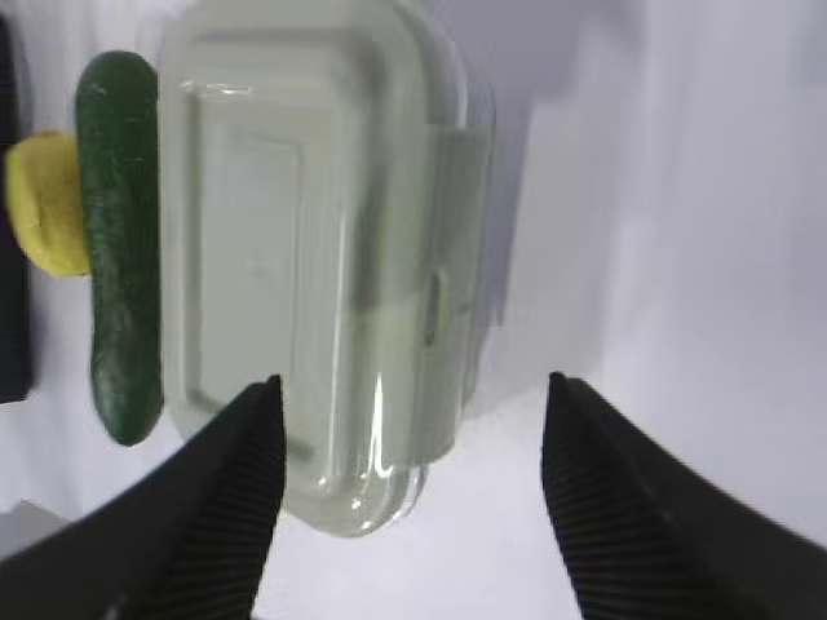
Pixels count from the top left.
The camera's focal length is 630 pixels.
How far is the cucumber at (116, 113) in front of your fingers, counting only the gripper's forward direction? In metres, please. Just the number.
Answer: 0.15
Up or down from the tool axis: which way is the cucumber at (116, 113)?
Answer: up
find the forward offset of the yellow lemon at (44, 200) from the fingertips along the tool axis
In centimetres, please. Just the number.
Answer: 18
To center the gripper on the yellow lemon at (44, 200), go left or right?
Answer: left
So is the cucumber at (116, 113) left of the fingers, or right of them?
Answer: left
